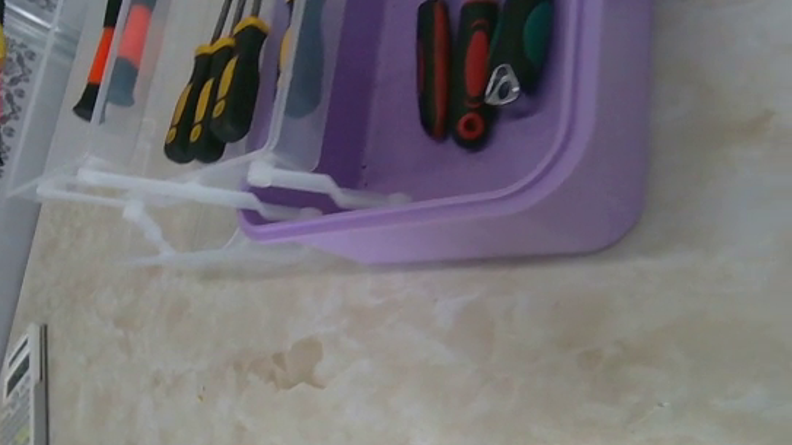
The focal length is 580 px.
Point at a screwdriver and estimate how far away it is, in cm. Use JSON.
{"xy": [525, 28], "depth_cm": 23.3}
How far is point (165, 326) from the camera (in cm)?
41.7
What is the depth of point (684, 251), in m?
0.188
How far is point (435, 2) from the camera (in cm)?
27.0
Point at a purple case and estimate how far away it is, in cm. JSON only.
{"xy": [554, 187], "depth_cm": 15.0}
